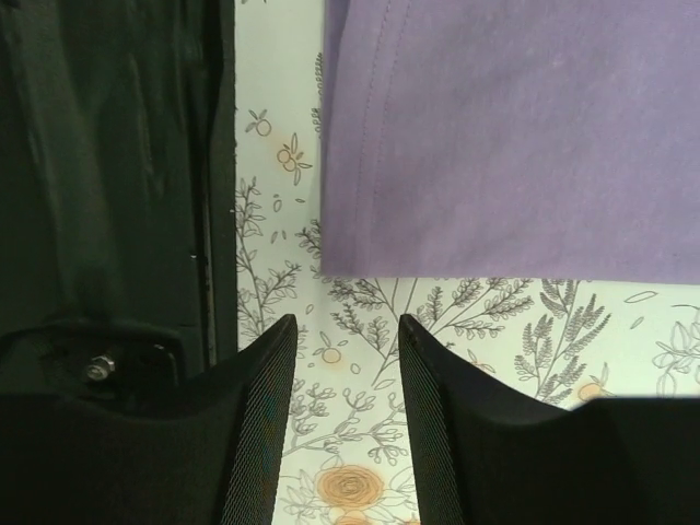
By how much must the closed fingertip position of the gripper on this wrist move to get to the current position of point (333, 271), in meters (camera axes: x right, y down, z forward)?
(-0.006, -0.017, 0.038)

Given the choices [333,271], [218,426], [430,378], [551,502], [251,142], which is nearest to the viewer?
[551,502]

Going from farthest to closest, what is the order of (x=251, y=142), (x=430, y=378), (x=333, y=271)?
(x=333, y=271) > (x=251, y=142) > (x=430, y=378)

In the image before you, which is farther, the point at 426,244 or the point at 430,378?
the point at 426,244

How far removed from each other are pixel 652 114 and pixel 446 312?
0.108 metres

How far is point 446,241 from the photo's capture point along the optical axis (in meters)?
0.178

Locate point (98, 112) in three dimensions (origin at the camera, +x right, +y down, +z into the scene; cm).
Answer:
(-9.5, -5.9, 16.1)

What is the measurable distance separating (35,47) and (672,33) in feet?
0.721

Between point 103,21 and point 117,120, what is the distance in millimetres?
33

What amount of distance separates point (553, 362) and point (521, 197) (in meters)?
0.086

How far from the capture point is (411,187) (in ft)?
0.553

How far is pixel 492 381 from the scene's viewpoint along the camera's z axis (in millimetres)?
87

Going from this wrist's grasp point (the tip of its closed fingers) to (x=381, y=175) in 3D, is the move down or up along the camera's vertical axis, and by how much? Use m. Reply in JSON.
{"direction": "up", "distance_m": 0.055}

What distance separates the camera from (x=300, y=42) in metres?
0.148

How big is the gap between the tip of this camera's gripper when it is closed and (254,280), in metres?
0.060

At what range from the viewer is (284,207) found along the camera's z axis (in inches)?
6.90

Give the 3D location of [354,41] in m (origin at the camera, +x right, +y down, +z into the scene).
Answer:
(0.002, -0.077, 0.145)

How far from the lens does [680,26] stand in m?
0.141

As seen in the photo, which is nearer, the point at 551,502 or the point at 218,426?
the point at 551,502

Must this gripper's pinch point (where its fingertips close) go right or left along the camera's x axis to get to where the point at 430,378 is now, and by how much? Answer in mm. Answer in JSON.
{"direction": "right", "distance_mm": 18}

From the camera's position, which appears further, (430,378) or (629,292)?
(629,292)

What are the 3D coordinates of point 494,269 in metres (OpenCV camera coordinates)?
(0.062, 0.001, 0.183)

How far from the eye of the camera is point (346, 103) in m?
0.152

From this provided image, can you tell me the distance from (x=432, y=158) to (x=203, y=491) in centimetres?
13.6

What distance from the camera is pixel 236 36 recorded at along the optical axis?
0.148 m

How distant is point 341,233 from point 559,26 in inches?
4.14

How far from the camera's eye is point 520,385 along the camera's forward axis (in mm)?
211
